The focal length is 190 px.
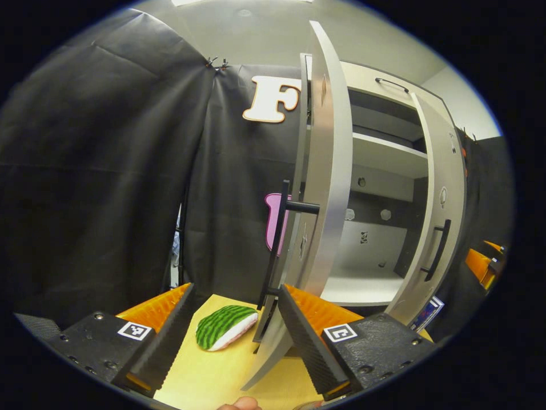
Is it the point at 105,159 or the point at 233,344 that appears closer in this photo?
the point at 105,159

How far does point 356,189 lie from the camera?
634mm

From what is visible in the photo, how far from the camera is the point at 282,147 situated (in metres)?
0.725

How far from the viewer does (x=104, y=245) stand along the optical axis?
1.158 ft

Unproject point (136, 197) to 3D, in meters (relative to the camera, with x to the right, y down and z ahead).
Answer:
(-0.437, -0.030, 0.472)

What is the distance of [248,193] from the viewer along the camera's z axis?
0.747 m

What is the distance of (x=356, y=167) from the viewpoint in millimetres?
634

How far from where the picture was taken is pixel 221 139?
761mm

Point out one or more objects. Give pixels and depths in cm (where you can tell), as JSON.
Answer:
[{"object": "cabinet", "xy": [379, 170], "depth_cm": 62.2}, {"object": "watermelon-slice toy", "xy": [225, 326], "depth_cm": 44.0}, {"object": "table", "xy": [219, 376]}]

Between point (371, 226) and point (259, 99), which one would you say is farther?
point (259, 99)

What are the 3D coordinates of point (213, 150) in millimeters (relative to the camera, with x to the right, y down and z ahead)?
(-261, -284, 766)

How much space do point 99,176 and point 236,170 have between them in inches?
21.14

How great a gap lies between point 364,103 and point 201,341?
3.185ft

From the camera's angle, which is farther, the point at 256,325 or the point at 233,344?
the point at 256,325

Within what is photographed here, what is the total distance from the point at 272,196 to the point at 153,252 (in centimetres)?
54.2

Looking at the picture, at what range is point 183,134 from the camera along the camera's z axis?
0.654 metres

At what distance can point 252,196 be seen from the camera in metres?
0.746

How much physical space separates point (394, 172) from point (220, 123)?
2.626 feet
